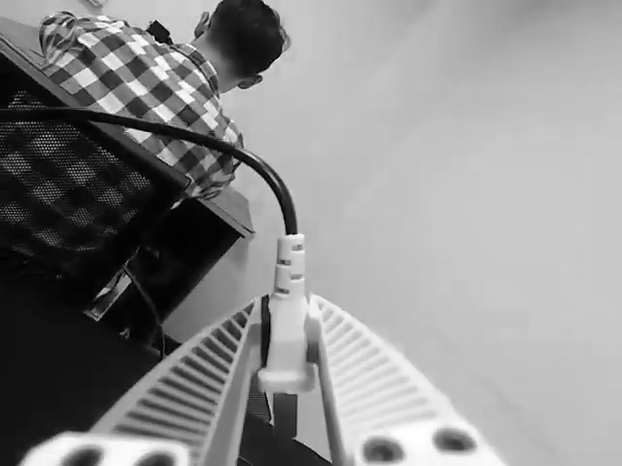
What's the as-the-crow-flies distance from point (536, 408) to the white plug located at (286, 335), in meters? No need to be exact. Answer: 0.81
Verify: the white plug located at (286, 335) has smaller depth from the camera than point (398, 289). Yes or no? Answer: Yes.
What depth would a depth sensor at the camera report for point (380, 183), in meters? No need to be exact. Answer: 1.22
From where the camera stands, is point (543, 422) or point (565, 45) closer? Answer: point (543, 422)
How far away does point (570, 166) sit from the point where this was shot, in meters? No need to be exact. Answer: 0.90
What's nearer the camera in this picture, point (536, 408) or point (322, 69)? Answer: point (536, 408)
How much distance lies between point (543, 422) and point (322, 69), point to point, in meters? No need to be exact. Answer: 1.12
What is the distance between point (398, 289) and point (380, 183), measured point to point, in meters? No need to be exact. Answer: 0.33
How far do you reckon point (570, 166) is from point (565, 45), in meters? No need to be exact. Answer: 0.35
